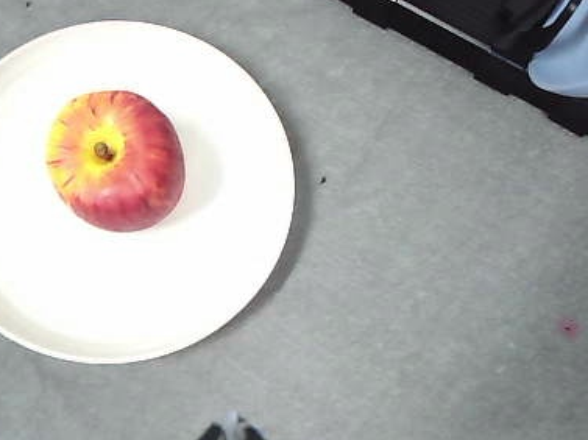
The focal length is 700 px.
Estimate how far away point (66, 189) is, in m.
0.35
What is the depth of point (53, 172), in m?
0.35
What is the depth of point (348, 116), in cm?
42.4
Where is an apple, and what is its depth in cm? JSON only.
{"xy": [113, 149], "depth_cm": 35.4}
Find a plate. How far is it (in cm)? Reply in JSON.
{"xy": [86, 294], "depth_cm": 39.1}
